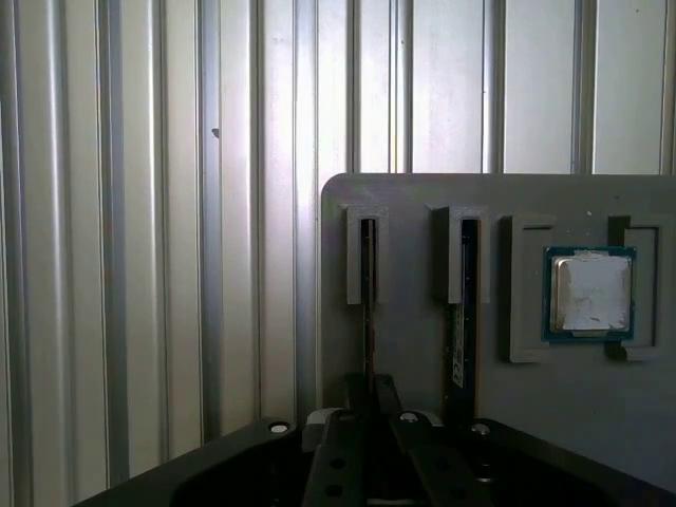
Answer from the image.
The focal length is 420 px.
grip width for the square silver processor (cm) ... 3.2
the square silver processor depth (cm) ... 15.9
